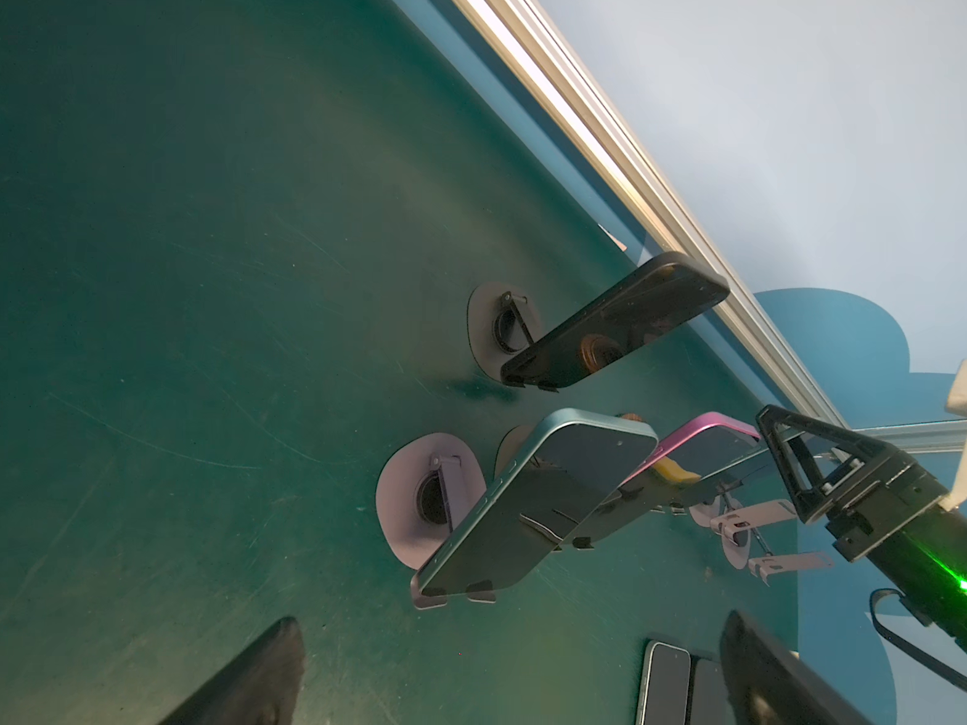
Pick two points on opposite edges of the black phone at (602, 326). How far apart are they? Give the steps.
True span: about 14.9 cm
Endpoints: (504, 381), (708, 268)
Apparent span = sqrt((708 - 504)^2 + (381 - 268)^2) = 233 px
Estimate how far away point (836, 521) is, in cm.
24.5
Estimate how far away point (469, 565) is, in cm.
22.3
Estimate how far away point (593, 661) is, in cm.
35.8
